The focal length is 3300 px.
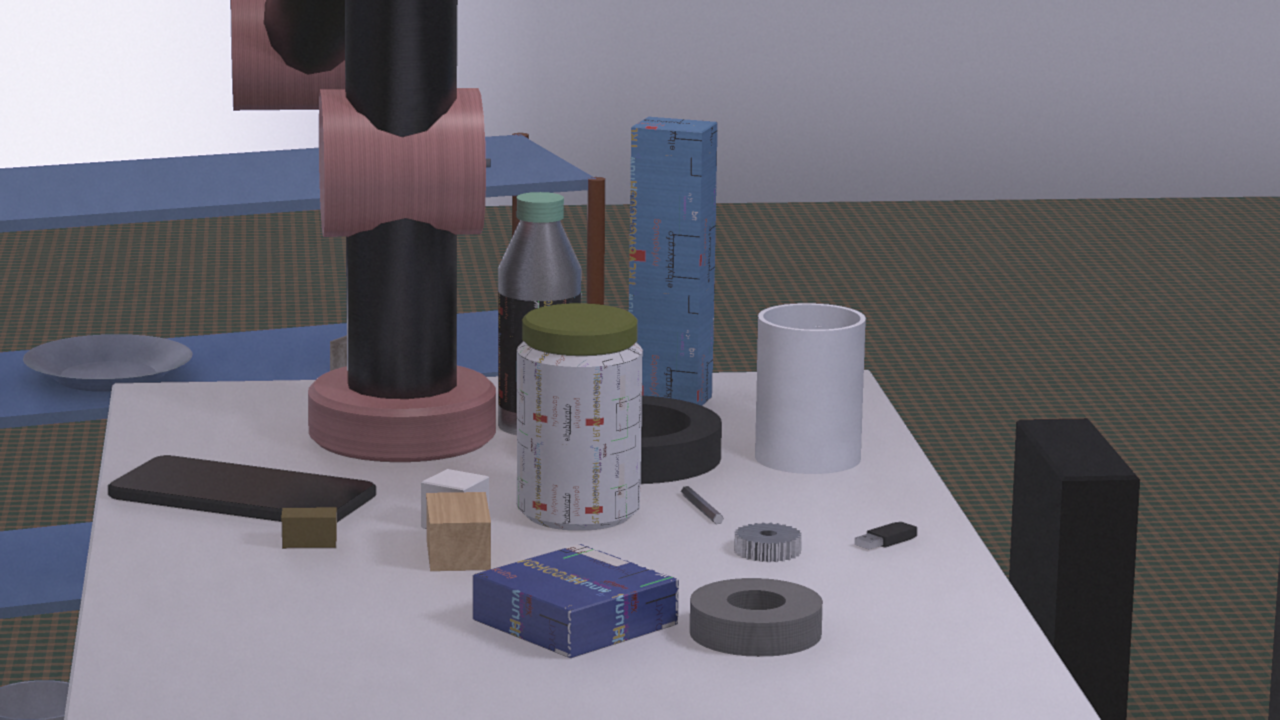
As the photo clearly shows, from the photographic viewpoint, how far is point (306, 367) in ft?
10.73

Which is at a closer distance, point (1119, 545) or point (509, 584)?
point (509, 584)

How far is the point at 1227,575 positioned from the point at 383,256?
8.569 ft

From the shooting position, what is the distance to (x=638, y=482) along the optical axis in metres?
1.96

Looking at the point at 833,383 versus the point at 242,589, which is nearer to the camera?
the point at 242,589

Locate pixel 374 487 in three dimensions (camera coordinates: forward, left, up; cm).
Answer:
(199.2, 16.0, -7.7)

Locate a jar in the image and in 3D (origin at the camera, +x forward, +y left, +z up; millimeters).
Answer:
[579, 417], at (1915, 35, -33)

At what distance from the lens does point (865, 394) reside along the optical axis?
222.7 cm

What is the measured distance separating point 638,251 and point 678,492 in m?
0.22

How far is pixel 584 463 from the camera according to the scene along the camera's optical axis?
1923mm

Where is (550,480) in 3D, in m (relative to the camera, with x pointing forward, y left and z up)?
(1.930, 0.052, -0.071)

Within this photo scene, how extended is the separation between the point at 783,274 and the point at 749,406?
3.85 metres

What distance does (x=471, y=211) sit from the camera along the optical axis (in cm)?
204.5

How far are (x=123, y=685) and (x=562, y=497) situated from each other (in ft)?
1.10

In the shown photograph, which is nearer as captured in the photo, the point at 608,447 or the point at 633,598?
the point at 633,598

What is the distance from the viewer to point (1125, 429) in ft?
16.78

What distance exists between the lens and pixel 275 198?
3.15 m

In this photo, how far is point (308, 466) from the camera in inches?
80.88
